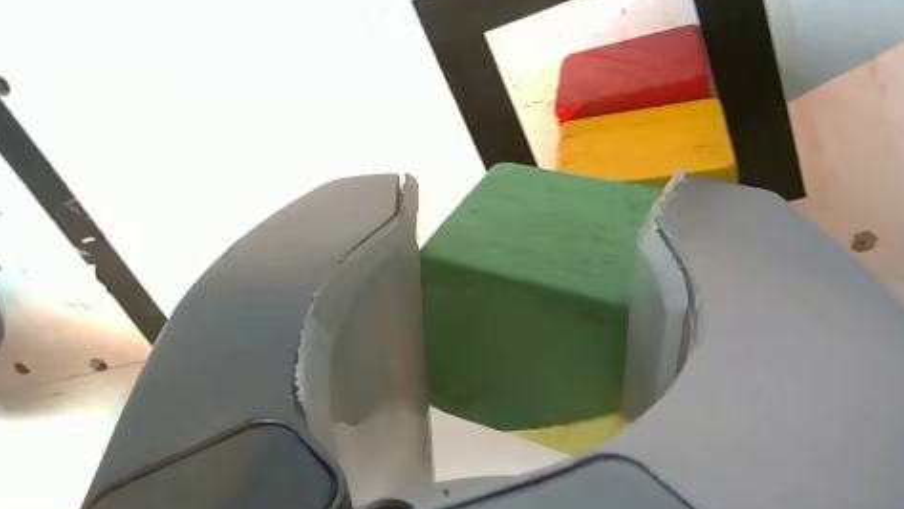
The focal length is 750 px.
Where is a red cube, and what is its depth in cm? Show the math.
Location: (660, 69)
Endpoints: (559, 89), (705, 59)
Size in the image = √((705 − 559)² + (89 − 59)²) = 149 px
Physical size ≈ 3.9 cm
Distance from the camera = focal length × physical size ÷ size in the image = 750 × 3.9 ÷ 149 = 19.6 cm
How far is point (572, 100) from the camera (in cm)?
20.3
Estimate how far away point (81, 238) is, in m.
0.329
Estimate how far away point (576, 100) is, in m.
0.202
